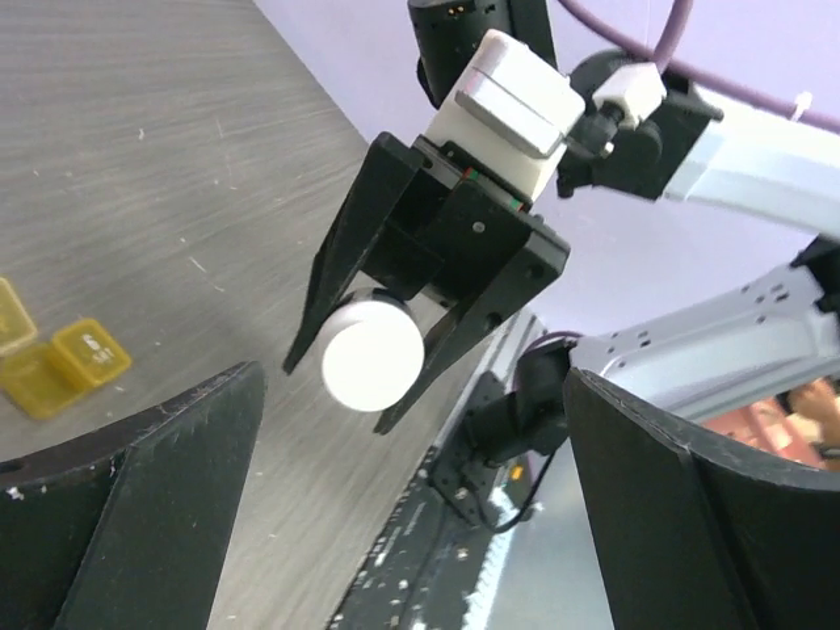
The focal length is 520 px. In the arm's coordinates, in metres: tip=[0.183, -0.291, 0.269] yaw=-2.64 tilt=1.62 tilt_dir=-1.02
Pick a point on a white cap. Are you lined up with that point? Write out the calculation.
White cap: at (372, 351)
Spot straight below the gripper: (118, 576)
Gap right in the image ~ 0.017 m
Gap up in the image ~ 0.047 m
Image right, in the arm's axes = (cos(yaw), sin(yaw)) = (cos(-2.64), sin(-2.64)) = (-0.877, -0.481)
Image up, in the arm's axes = (-sin(yaw), cos(yaw)) = (0.481, -0.877)
Move = gap right * image right + gap up * image up = 0.017 * (-0.877, -0.481) + 0.047 * (0.481, -0.877) = (0.008, -0.049) m
Target = tip + move = (0.183, -0.291) + (0.008, -0.049) = (0.191, -0.340) m
Distance to move = sqrt(0.008**2 + (-0.049)**2) = 0.050 m
Lined up (within 0.02 m)? 0.050 >= 0.02, so no
